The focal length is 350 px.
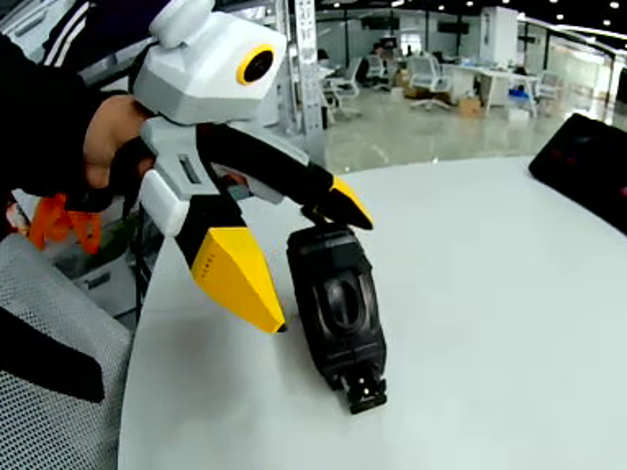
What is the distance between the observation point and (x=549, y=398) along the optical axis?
16.5cm

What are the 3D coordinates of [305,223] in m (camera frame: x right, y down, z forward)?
(-0.010, -0.014, 0.430)

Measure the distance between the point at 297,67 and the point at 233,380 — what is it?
0.901 metres

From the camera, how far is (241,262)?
15.1 cm

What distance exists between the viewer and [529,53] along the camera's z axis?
163.85 inches

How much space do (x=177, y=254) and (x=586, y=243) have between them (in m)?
0.486

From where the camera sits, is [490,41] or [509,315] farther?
[490,41]

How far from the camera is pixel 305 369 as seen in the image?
0.231 metres

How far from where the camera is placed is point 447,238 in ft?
1.102

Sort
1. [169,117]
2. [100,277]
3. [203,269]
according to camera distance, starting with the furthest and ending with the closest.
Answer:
[100,277], [169,117], [203,269]

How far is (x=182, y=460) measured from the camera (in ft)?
0.600

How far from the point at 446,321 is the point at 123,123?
0.885 ft

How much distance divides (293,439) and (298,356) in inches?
2.67

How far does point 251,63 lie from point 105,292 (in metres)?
1.417

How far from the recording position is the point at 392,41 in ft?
16.527

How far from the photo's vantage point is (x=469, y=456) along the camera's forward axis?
149mm

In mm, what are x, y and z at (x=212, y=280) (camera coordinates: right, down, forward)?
(-47, 19, 155)

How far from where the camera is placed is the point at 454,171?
0.494 m

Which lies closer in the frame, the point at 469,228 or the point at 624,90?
the point at 469,228

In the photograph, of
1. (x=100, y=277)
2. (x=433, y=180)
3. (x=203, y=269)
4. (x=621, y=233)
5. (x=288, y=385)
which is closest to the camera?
(x=203, y=269)

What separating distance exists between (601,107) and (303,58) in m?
5.208

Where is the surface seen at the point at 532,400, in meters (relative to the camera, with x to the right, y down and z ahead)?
(0.136, 0.100, 0.167)

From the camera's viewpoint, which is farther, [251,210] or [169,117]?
[251,210]
